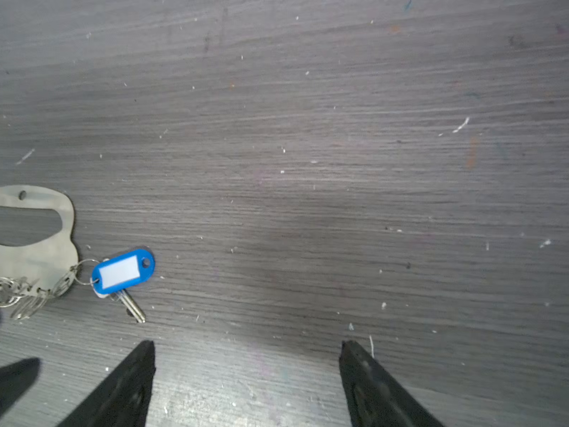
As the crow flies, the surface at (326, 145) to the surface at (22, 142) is 274mm.
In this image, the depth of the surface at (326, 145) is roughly 167mm.
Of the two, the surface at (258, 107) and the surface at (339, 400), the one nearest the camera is the surface at (339, 400).
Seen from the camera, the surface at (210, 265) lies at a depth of 156mm.
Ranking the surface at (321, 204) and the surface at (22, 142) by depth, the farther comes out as the surface at (22, 142).
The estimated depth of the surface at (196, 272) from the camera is 156mm.
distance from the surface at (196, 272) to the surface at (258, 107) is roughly 121mm
